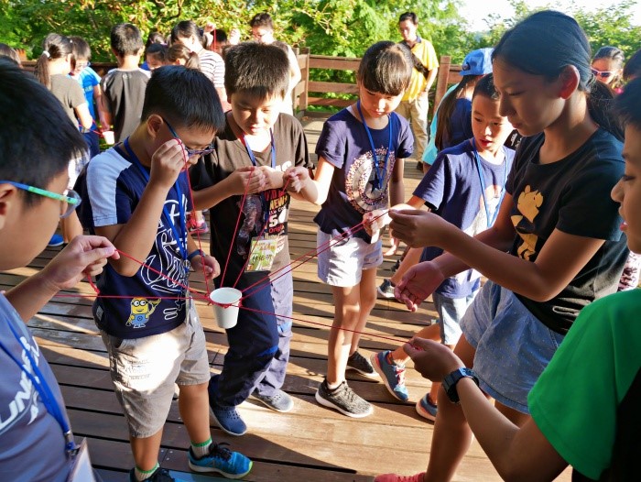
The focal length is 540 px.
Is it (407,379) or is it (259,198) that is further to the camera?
(407,379)

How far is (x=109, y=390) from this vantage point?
263 cm

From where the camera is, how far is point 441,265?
1.91 metres

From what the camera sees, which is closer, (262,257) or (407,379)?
(262,257)

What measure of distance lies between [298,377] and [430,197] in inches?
47.6

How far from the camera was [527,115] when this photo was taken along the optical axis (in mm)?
1486

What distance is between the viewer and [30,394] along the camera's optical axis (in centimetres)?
102

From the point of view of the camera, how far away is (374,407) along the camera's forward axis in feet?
8.60

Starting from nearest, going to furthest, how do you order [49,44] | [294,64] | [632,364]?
[632,364]
[49,44]
[294,64]

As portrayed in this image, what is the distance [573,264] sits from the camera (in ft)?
4.62

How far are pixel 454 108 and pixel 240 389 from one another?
1.91m

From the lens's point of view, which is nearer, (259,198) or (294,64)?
(259,198)

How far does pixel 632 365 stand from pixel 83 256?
3.97ft

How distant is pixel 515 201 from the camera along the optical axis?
171 centimetres

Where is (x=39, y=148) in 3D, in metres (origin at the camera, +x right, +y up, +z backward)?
(-0.53, 0.17, -1.02)

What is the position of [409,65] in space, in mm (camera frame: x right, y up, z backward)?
(388, 762, -2340)

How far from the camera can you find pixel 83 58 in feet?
16.2

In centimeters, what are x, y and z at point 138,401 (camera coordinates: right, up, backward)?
(-60, -53, -177)

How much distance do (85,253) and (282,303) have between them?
1.12 meters

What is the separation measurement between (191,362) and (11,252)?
1026 millimetres

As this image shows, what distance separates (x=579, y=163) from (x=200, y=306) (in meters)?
2.65

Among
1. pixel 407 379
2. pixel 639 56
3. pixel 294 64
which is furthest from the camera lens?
pixel 294 64

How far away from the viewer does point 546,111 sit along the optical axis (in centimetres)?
146
